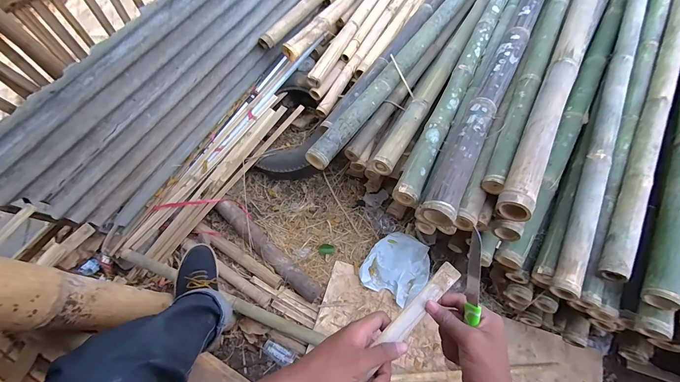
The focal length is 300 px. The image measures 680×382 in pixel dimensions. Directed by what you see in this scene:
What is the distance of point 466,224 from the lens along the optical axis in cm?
84.6

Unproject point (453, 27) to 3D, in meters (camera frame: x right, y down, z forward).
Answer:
(0.579, -0.839, 1.526)

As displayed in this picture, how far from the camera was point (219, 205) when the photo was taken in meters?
1.378

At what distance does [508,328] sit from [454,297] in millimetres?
1261

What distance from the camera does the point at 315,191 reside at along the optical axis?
145.7cm

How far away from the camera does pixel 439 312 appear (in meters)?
0.344

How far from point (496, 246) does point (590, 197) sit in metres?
0.328

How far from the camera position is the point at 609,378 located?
1.288m

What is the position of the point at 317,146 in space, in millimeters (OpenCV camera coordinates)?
(-79, -155, 1049)

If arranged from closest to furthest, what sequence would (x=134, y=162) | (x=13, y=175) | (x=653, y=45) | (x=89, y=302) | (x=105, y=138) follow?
1. (x=89, y=302)
2. (x=13, y=175)
3. (x=105, y=138)
4. (x=134, y=162)
5. (x=653, y=45)

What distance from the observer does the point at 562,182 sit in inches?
46.28

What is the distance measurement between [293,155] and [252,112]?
1.002 feet

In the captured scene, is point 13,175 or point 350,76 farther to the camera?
point 350,76

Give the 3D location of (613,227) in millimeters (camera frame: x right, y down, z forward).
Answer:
(863, 116, 940)

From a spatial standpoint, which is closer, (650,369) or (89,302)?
(89,302)

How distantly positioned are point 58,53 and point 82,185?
482mm

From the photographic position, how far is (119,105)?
1.063 m

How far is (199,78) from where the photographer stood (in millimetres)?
1291

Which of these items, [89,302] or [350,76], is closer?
[89,302]

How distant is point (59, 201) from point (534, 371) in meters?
1.940

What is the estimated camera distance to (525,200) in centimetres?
71.4

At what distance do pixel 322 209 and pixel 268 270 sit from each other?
371 millimetres

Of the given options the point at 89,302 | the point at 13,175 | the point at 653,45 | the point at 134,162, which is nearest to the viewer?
the point at 89,302
